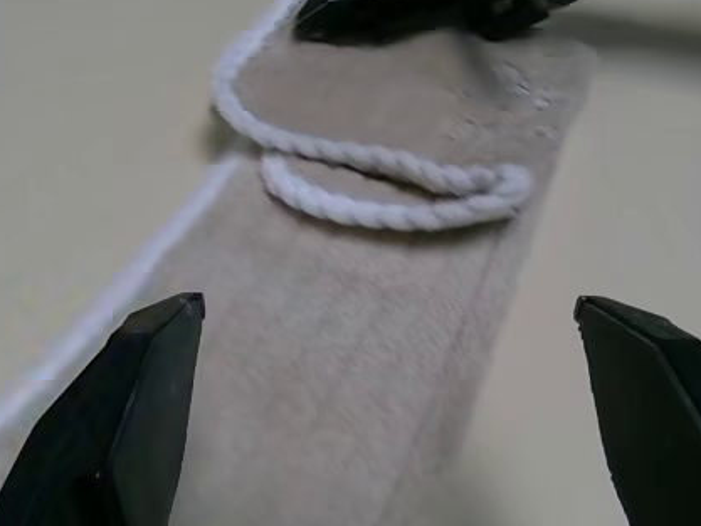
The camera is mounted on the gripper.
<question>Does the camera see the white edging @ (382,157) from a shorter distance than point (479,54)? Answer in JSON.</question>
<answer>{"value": true}</answer>
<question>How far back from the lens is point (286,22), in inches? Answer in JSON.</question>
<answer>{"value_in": 12.2}</answer>
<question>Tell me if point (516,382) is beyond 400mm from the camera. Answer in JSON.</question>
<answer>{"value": false}</answer>
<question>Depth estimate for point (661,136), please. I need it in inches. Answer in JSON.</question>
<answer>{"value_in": 11.5}</answer>
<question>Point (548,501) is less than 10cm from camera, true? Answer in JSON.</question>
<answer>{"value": false}</answer>
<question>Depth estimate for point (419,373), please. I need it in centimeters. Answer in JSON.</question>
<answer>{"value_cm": 20.1}</answer>
